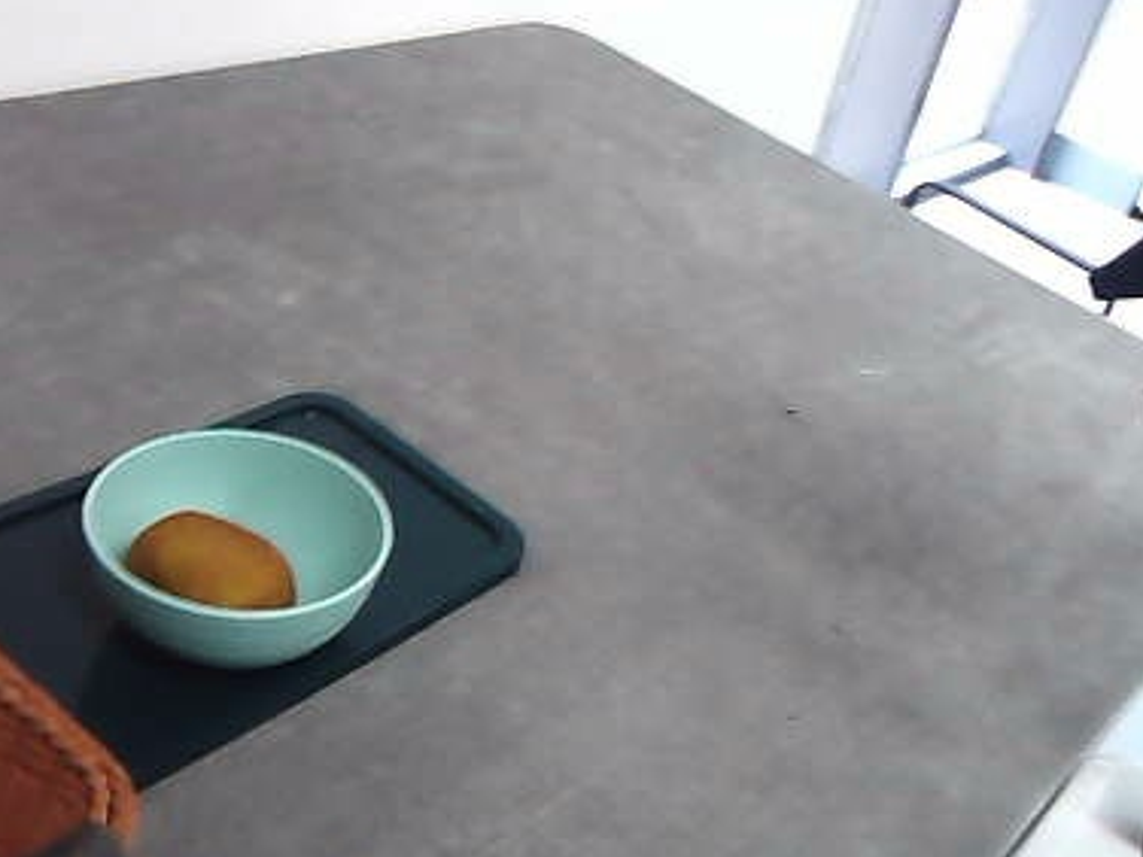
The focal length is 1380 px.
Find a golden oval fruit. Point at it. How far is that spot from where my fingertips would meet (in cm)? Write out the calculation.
Where the fingertips would meet: at (650, 856), depth ≈ 12.3 cm
Golden oval fruit: at (214, 563), depth ≈ 54.9 cm
Ahead = object depth - fingertip depth = 54.9 - 12.3 = 42.6 cm
Right of the fingertips ≈ -17.0 cm
Down from the fingertips ≈ -1.4 cm
Total distance = sqrt(ahead^2 + right^2 + down^2) = sqrt(42.6^2 + (-17.0)^2 + (-1.4)^2) = 45.9 cm
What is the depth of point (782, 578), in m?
0.72
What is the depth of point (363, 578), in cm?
55.1
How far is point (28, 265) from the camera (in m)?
0.77
